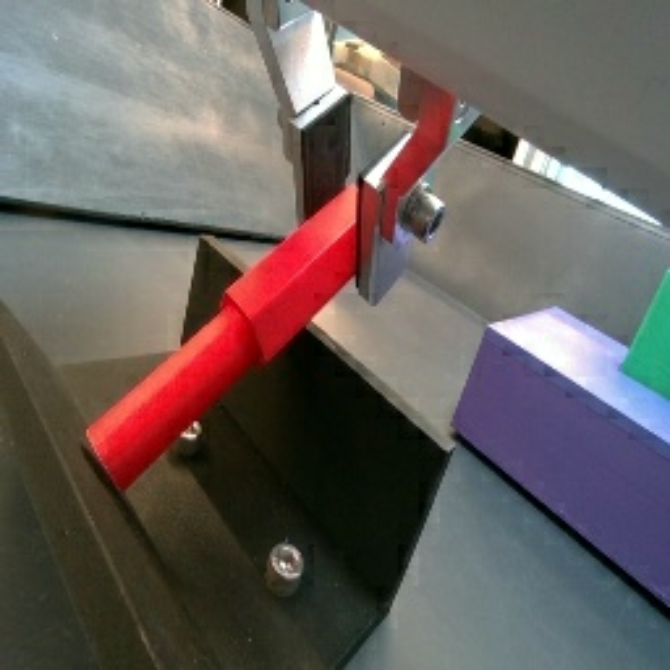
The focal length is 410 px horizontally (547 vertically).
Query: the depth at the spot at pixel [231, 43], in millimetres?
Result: 439mm.
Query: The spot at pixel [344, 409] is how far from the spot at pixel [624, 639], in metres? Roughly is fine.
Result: 0.14m.
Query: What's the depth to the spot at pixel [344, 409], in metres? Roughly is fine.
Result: 0.13m.
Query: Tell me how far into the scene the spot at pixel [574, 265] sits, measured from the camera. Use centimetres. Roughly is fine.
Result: 47cm.
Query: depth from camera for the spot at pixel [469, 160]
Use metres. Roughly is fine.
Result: 0.54m.
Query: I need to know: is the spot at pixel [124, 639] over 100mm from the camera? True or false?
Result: False.
